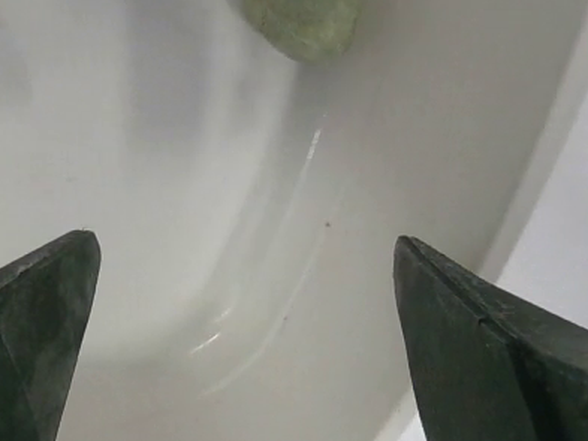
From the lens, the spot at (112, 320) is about 9.1 inches away.
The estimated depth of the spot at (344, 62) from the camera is 7.5 inches.
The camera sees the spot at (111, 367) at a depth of 9.6 inches.
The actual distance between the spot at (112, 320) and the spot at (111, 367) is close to 1.0 inches.
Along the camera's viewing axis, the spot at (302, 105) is 7.8 inches out.
